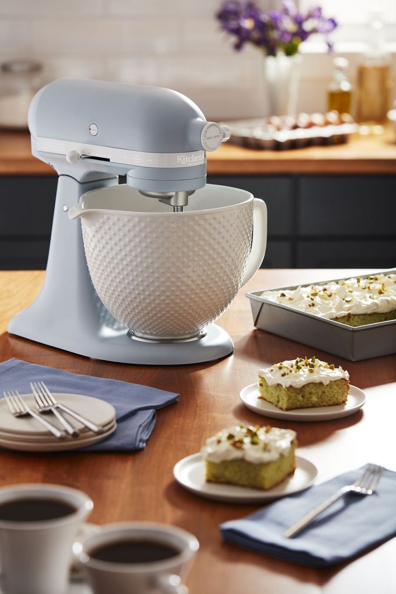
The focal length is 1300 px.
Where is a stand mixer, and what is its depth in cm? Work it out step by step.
Position in the image: (155, 178)
Opposite edges: (124, 85), (126, 361)
Size in pixels = √((126 − 124)² + (361 − 85)²) = 276 px
Real size ≈ 36.2 cm
Depth = focal length × real size ÷ size in pixels = 1300 × 36.2 ÷ 276 = 170.5 cm
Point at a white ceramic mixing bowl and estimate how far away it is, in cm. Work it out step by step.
Position in the image: (170, 256)
Opposite edges: (86, 261), (264, 249)
Size in pixels = √((264 − 86)² + (261 − 249)²) = 178 px
Real size ≈ 22.6 cm
Depth = focal length × real size ÷ size in pixels = 1300 × 22.6 ÷ 178 = 165.1 cm
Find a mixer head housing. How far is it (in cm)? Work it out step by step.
Position in the image: (122, 133)
Opposite edges: (28, 116), (213, 149)
Size in pixels = √((213 − 28)² + (149 − 116)²) = 188 px
Real size ≈ 23.8 cm
Depth = focal length × real size ÷ size in pixels = 1300 × 23.8 ÷ 188 = 164.6 cm
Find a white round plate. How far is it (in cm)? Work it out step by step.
Position in the image: (237, 493)
Opposite edges: (174, 477), (311, 483)
Size in pixels = √((311 − 174)² + (483 − 477)²) = 137 px
Real size ≈ 14.0 cm
Depth = focal length × real size ÷ size in pixels = 1300 × 14.0 ÷ 137 = 132.8 cm
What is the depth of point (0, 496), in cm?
113.9
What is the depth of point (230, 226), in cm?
164.7
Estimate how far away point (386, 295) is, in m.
1.792
